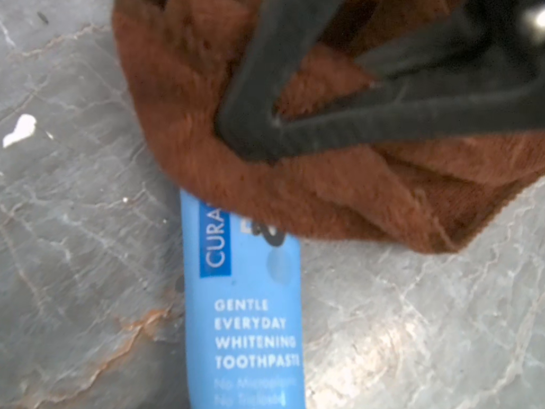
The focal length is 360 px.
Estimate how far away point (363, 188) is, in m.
0.10
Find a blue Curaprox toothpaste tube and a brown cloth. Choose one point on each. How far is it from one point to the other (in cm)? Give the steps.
Blue Curaprox toothpaste tube: at (242, 259), depth ≈ 8.7 cm
Brown cloth: at (200, 3), depth ≈ 8.0 cm
Offset in the image plane ≈ 5.5 cm
Depth offset = 8.7 - 8.0 = 0.7 cm
Total distance = √(offset in the image plane² + depth offset²) = √(5.5² + 0.7²) = 5.5 cm
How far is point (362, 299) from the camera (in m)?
0.12
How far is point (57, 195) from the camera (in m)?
0.10
